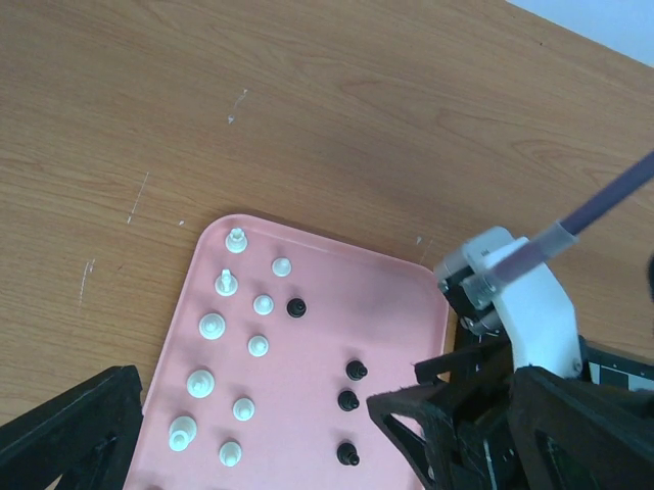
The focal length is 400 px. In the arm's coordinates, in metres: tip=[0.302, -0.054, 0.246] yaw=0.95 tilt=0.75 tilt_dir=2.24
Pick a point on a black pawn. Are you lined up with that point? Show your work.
Black pawn: at (358, 372)
Spot straight below the gripper: (251, 371)
Error right in the image ≈ 0.084 m
Error up in the image ≈ 0.000 m
Image right, in the arm's axes = (cos(yaw), sin(yaw)) = (cos(0.95), sin(0.95)) = (0.582, 0.813)
Image up, in the arm's axes = (-sin(yaw), cos(yaw)) = (-0.813, 0.582)
Move = error right × image right + error up × image up = 0.084 × (0.582, 0.813) + 0.000 × (-0.813, 0.582) = (0.049, 0.068) m
New position = tip + move = (0.302, -0.054) + (0.049, 0.068) = (0.351, 0.014) m
Length of the move = √(0.049² + 0.068²) = 0.084 m
Lined up (within 0.02 m)? 0.084 ≥ 0.02, so no
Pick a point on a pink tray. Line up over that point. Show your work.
Pink tray: at (375, 306)
Spot straight below the gripper: (251, 371)
Error right in the image ≈ 0.103 m
Error up in the image ≈ 0.054 m
Image right, in the arm's axes = (cos(yaw), sin(yaw)) = (cos(0.95), sin(0.95)) = (0.582, 0.813)
Image up, in the arm's axes = (-sin(yaw), cos(yaw)) = (-0.813, 0.582)
Move = error right × image right + error up × image up = 0.103 × (0.582, 0.813) + 0.054 × (-0.813, 0.582) = (0.016, 0.115) m
New position = tip + move = (0.302, -0.054) + (0.016, 0.115) = (0.318, 0.061) m
Length of the move = √(0.016² + 0.115²) = 0.116 m
Lined up before moving (within 0.02 m)? 0.116 ≥ 0.02, so no
